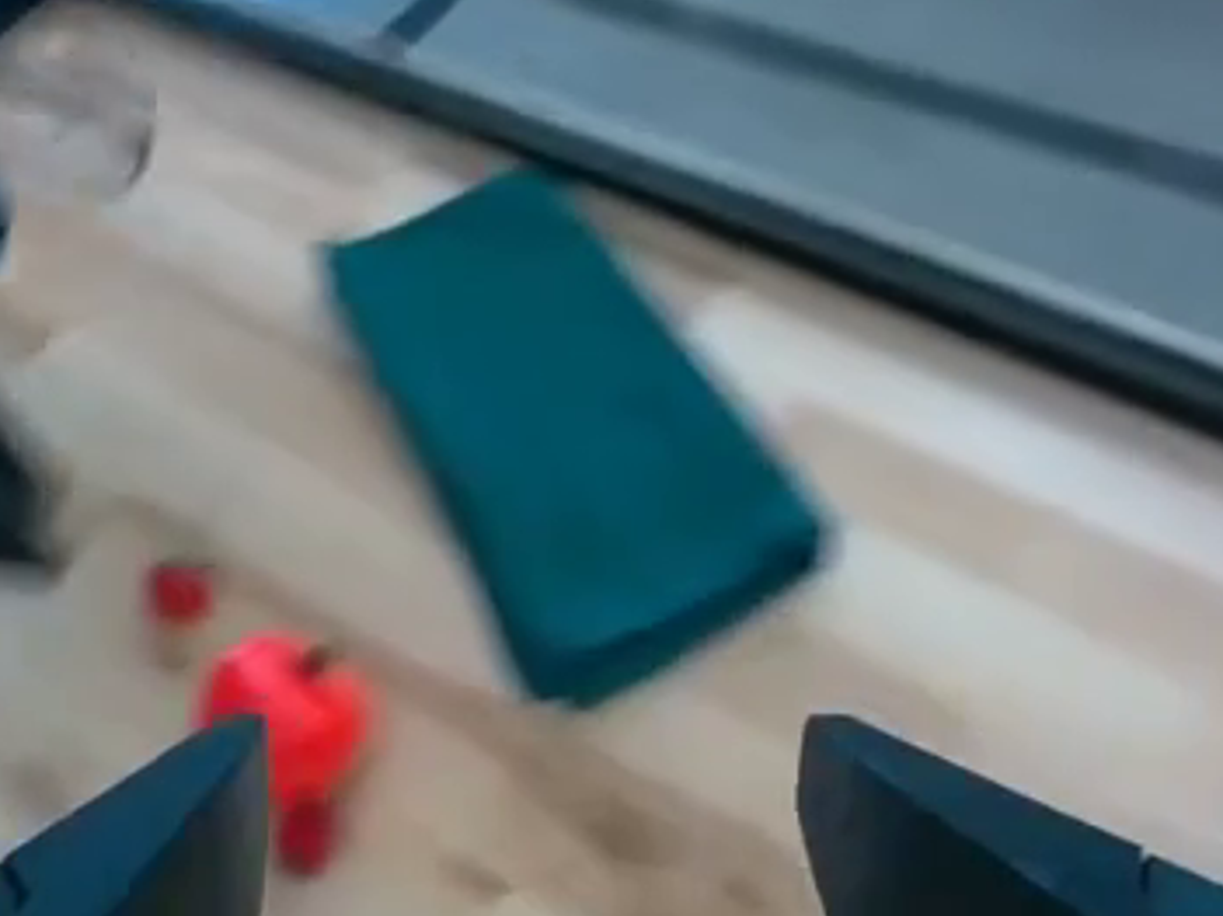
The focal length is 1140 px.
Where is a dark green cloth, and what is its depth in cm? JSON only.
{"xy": [628, 517], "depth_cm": 41.4}
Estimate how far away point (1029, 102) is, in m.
1.65
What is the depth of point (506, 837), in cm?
37.3
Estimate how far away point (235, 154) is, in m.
0.56
